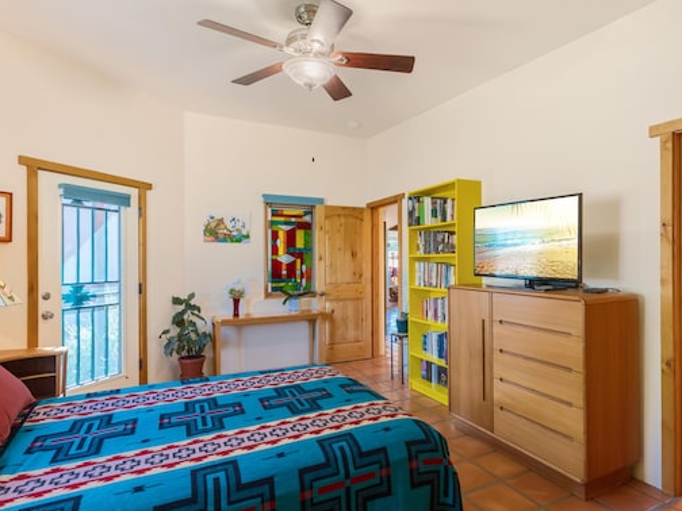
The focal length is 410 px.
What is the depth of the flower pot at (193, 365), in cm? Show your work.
Endpoints: (177, 361), (205, 361)
Actual size ~ 26.0 cm
Size in the image = 205 - 177 = 28 px
Distance from the camera = focal length * actual size / size in the image = 410 * 26.0 / 28 = 380.7 cm
